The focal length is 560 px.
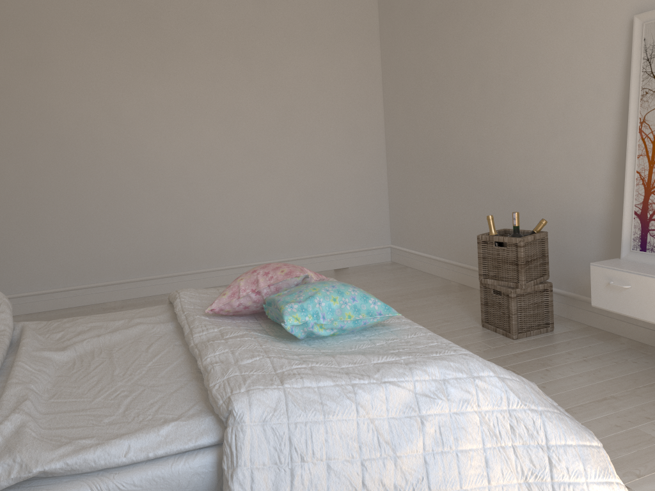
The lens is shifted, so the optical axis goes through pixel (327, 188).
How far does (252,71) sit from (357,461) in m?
3.88

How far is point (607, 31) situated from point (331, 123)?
99.8 inches

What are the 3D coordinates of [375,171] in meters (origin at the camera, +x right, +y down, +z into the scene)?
(0.44, -0.16, 5.16)

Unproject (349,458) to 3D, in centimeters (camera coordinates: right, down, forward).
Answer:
(5, 57, 120)

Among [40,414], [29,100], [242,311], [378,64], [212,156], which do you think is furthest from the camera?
[378,64]

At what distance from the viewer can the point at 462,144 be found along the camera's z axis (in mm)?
4100

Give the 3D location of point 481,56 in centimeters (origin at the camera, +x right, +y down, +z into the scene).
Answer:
(104, -89, 381)

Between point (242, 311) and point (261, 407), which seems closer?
point (261, 407)

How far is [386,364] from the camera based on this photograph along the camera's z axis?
1.39 metres

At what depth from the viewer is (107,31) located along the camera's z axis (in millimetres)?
4265

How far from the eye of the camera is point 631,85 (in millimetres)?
2692

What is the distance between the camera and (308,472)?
1157 millimetres

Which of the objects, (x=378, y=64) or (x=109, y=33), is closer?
(x=109, y=33)

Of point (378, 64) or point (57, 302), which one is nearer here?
point (57, 302)

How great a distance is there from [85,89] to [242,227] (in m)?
1.61

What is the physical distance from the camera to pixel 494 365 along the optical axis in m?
1.46

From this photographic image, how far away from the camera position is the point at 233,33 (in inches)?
182

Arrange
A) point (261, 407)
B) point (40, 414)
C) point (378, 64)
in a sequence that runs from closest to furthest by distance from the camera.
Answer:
point (261, 407) → point (40, 414) → point (378, 64)

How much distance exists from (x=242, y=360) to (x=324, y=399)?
0.83ft

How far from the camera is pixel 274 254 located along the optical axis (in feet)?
15.8

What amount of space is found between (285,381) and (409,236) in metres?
3.74

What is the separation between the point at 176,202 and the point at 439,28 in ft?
8.04

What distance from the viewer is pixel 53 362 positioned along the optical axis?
5.30 ft
